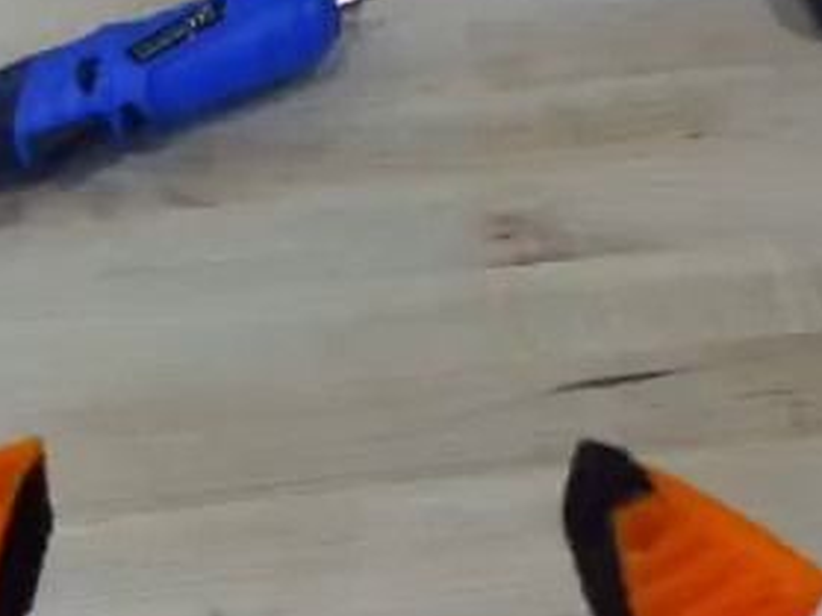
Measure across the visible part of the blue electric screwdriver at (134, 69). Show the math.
Actual size ≈ 4.6 cm
Edges: (118, 24), (155, 129)
Apparent size = √((155 - 118)² + (129 - 24)²) = 111 px
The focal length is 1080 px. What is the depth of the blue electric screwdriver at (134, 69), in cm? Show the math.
Depth = focal length · actual size / apparent size = 1080 · 4.6 / 111 = 44.8 cm
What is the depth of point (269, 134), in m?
0.490
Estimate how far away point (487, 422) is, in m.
0.440
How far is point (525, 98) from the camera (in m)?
0.499
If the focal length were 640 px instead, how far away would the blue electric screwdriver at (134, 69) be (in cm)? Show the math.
Depth = focal length · actual size / apparent size = 640 · 4.6 / 111 = 26.5 cm
